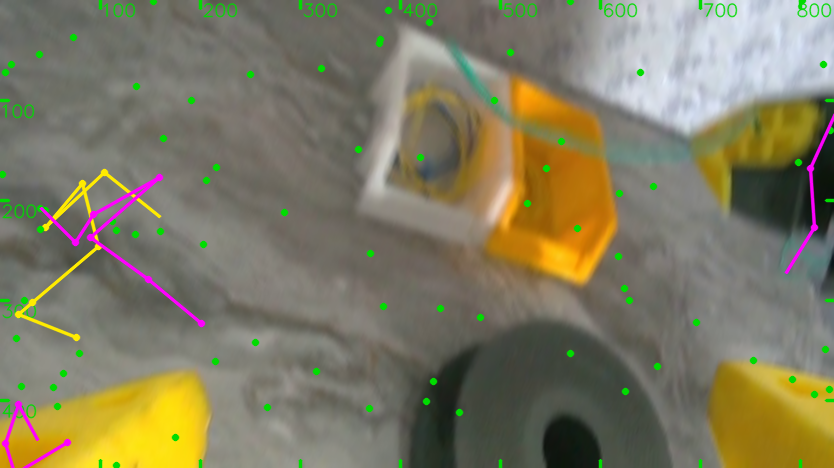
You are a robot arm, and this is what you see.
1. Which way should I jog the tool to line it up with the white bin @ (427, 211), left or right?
Left, judging by the image.
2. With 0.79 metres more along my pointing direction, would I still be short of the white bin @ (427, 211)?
no
